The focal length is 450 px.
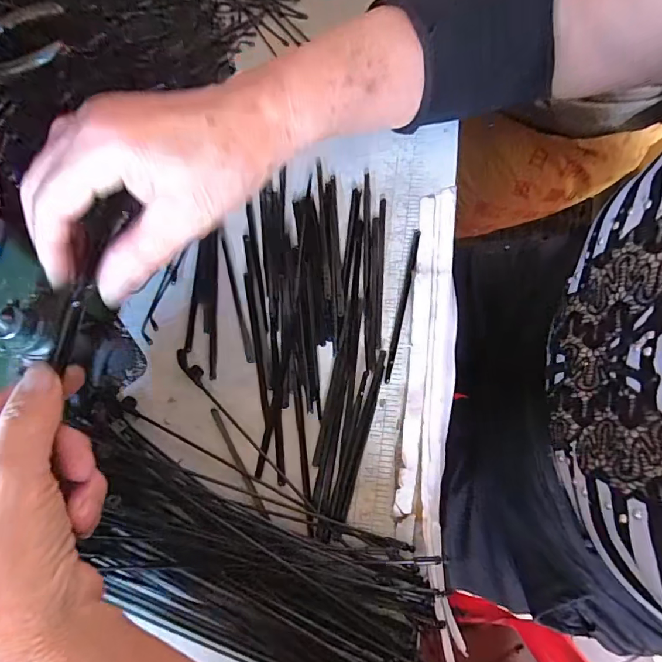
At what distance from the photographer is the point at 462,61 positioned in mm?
267

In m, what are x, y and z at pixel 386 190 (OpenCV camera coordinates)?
(0.036, -0.091, 0.304)

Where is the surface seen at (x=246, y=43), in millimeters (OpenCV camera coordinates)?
(-62, -210, 355)

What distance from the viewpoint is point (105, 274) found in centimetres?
22.4

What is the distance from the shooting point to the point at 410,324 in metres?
0.270

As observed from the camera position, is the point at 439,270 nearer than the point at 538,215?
Yes

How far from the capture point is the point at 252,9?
0.362m

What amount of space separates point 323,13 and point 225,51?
81 millimetres

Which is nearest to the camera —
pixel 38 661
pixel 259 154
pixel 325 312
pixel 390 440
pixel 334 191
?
pixel 38 661

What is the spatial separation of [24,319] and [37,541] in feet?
0.428

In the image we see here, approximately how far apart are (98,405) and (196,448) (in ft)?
0.214

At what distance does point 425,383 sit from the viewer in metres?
0.257

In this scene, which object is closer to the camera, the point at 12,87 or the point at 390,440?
the point at 390,440

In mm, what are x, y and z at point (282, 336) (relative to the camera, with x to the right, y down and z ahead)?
(-29, 4, 277)

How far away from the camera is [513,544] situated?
0.336 metres

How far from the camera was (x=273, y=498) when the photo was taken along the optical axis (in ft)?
0.798

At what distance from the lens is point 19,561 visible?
145mm

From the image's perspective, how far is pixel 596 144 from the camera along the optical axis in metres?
0.556

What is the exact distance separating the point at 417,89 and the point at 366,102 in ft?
0.122

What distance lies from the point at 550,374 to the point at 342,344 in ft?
0.416

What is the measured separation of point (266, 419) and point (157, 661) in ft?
0.406

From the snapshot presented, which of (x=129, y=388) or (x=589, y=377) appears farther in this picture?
(x=129, y=388)

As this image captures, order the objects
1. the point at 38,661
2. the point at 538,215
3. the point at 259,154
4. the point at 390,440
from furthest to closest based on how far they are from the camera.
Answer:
the point at 538,215 → the point at 390,440 → the point at 259,154 → the point at 38,661
